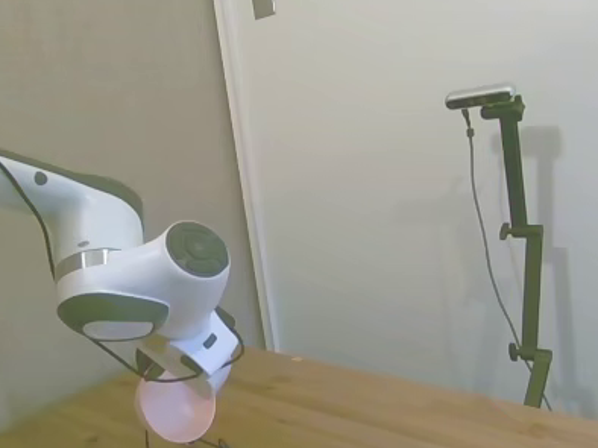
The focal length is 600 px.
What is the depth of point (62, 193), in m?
0.618
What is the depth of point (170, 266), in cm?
59.2
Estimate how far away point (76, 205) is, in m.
0.631
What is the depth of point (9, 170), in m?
0.567
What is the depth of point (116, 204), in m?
0.647
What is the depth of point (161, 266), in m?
0.594
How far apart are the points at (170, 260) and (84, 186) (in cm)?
13.7
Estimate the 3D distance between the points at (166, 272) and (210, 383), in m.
0.195
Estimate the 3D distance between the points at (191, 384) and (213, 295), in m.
0.193
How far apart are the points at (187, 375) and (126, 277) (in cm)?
21.5
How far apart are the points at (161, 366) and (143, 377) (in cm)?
8.3
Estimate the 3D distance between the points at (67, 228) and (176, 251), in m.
0.127
